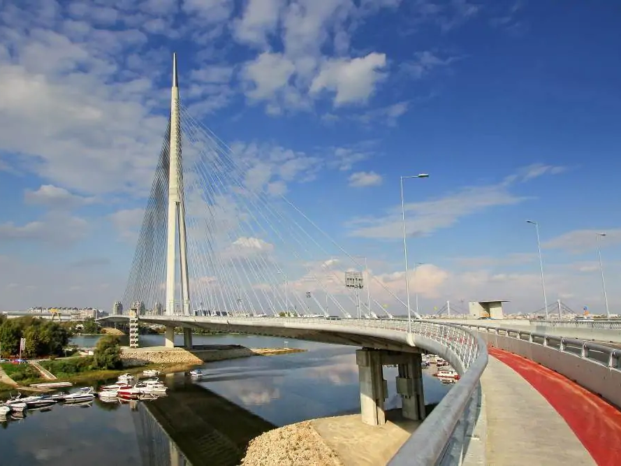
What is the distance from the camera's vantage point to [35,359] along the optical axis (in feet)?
188

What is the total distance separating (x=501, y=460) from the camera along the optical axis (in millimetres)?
4590

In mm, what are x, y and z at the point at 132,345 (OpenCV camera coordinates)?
(-29265, 18533, 71570)

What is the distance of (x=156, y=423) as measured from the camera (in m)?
33.4

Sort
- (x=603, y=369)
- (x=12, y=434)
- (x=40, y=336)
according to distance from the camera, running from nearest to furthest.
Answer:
(x=603, y=369) → (x=12, y=434) → (x=40, y=336)

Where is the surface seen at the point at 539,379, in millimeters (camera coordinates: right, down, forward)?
(5571, 3559, 10587)

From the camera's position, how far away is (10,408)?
1423 inches

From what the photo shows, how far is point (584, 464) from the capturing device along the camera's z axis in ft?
15.0

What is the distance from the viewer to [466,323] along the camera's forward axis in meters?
30.3

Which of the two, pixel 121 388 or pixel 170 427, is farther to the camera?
pixel 121 388

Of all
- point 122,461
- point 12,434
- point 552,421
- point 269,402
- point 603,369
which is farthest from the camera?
point 269,402

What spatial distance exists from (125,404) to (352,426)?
2348cm

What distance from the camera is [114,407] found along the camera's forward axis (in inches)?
1537

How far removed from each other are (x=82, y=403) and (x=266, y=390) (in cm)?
1695

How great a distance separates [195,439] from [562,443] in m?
28.6

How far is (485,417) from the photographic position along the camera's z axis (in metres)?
6.09

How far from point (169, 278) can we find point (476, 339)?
167 feet

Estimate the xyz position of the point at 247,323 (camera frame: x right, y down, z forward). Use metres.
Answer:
(-5.27, 7.64, 36.53)

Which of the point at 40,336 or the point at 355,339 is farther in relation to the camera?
the point at 40,336

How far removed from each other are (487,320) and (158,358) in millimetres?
46940

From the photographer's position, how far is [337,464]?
21412 millimetres

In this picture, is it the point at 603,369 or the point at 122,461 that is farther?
the point at 122,461

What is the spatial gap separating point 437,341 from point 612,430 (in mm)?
10100
